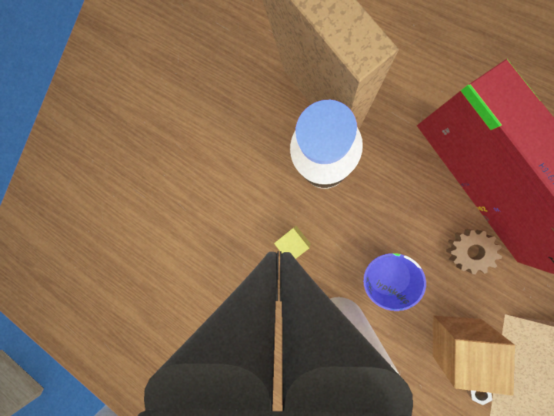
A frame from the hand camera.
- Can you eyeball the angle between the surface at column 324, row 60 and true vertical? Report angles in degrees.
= 0
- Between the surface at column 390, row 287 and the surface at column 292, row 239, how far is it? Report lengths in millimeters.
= 107
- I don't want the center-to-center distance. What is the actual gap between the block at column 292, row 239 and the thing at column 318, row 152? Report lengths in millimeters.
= 46
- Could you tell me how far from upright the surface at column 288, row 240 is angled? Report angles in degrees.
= 90
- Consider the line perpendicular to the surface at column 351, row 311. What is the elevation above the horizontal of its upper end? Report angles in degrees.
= 6
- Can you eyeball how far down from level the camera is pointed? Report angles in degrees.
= 78
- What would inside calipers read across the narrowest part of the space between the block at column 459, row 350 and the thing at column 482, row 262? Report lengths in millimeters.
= 44
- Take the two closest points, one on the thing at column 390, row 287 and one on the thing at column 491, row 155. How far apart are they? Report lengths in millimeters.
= 75
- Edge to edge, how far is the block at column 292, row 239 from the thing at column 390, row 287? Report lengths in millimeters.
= 56
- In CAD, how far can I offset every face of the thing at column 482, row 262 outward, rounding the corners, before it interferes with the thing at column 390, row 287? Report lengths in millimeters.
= 33
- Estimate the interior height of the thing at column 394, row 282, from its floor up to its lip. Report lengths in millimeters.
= 17
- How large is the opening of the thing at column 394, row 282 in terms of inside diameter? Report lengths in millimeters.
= 49
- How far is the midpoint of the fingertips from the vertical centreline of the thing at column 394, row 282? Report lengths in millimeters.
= 97
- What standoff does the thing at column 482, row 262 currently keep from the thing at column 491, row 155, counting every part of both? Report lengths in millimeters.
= 6
